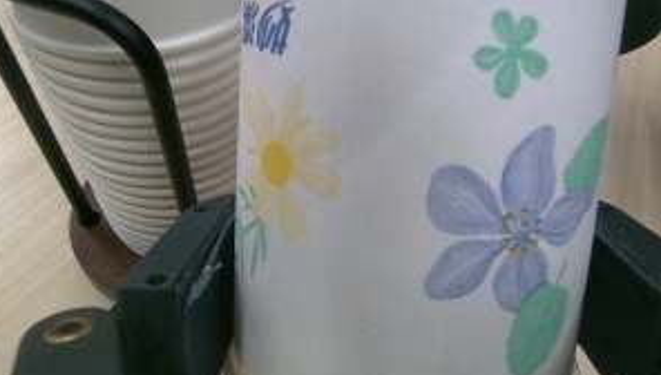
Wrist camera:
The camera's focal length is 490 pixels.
- Distance of the spot at pixel 202,101 relative to the flowered cup at 414,195? Round it. Write numbers in words.
- Eleven centimetres.
- how far is it the spot at pixel 532,309 to the spot at pixel 213,164
Round it. Write numbers in words.
- Thirteen centimetres.
- How far off is the flowered cup at 414,195 from whoever took this picture? Round it. Write numbers in words.
- Five centimetres.
- Say which is more distant from the camera: the spot at pixel 228,23 or the spot at pixel 213,164.
- The spot at pixel 213,164.
- What's the range from the camera to the spot at pixel 152,130? Round it. Write numbers in words.
- Fifteen centimetres.
